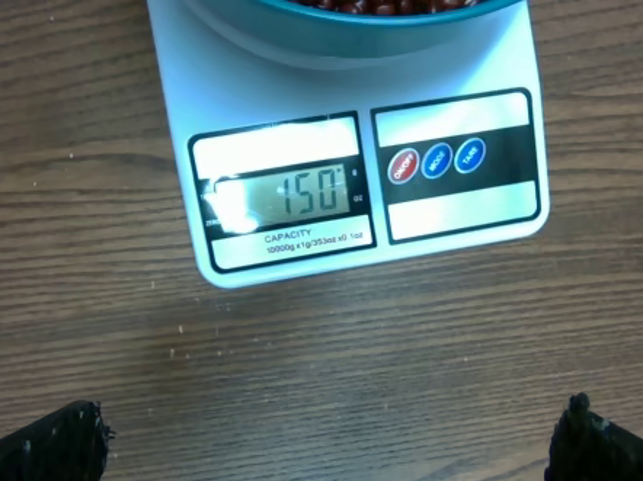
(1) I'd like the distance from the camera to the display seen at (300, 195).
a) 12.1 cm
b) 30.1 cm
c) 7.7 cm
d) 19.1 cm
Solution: d
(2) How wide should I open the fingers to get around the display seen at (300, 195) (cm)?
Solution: 2.0 cm
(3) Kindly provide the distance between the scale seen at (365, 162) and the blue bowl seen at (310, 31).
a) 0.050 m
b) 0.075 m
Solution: b
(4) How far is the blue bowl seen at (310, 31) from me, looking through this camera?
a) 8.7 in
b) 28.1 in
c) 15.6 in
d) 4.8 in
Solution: d
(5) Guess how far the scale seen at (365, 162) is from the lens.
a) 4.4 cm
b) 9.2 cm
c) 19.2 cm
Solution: c
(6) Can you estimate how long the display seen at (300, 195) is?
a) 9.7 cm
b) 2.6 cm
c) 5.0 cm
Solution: c
